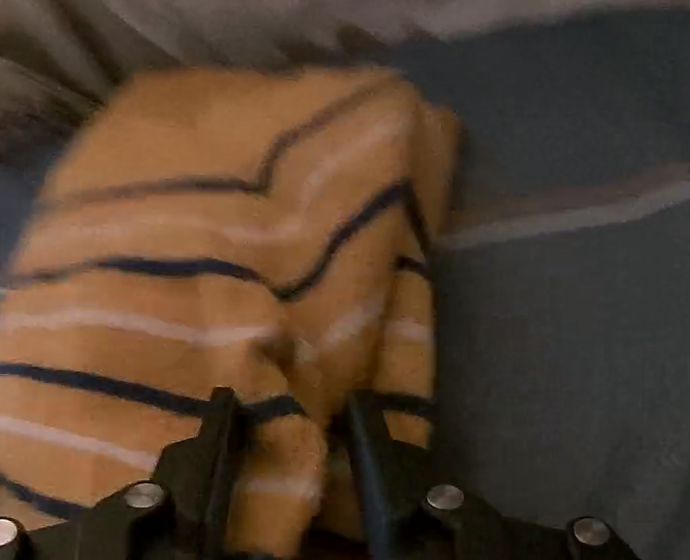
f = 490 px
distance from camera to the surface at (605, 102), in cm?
18.9 cm
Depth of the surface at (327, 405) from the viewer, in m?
0.122 m
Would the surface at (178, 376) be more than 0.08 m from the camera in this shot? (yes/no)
yes
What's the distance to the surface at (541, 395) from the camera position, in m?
0.140 m
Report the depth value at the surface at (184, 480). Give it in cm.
8.3 cm
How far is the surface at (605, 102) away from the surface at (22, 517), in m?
0.283 m
